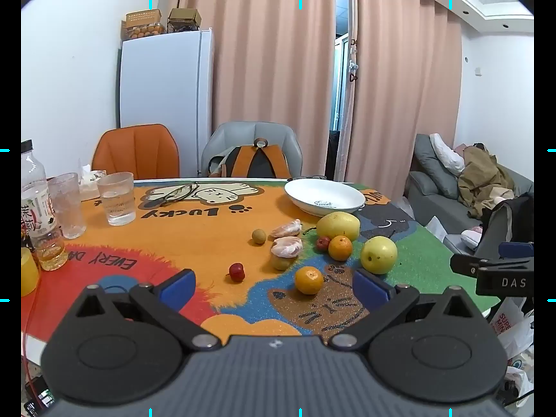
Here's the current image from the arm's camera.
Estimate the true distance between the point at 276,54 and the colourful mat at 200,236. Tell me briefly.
Estimated: 1.60 metres.
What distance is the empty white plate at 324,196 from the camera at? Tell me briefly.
Looks like 0.63 metres.
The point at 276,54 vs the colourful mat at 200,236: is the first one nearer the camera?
No.
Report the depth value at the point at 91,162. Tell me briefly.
Close to 0.88 metres.
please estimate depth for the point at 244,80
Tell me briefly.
About 1.52 metres.
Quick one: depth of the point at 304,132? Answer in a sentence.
It's roughly 1.74 metres from the lens.
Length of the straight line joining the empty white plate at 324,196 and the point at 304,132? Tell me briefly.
Estimated: 1.26 metres.
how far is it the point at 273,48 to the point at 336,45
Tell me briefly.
roughly 0.59 metres
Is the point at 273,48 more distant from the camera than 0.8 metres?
Yes.
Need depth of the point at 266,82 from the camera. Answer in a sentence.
That's 1.55 metres.
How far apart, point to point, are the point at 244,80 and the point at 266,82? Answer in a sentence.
I get 0.16 metres.
